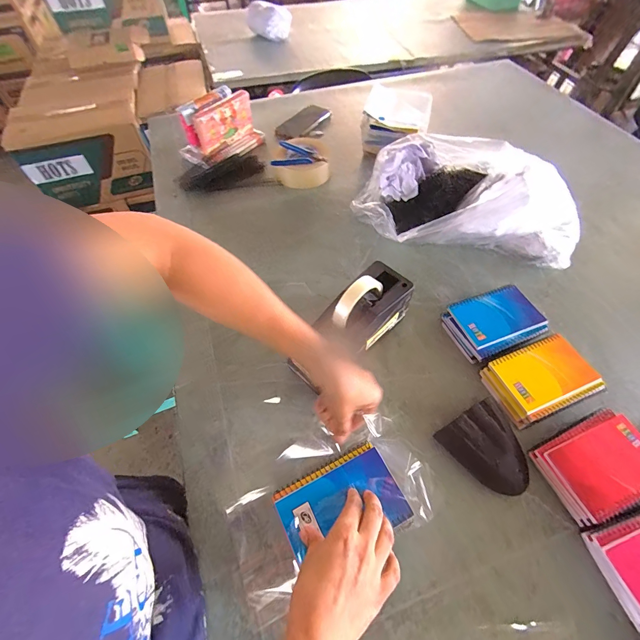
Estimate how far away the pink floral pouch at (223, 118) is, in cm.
80.0
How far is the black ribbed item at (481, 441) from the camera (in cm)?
42.7
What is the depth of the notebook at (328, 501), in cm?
36.4
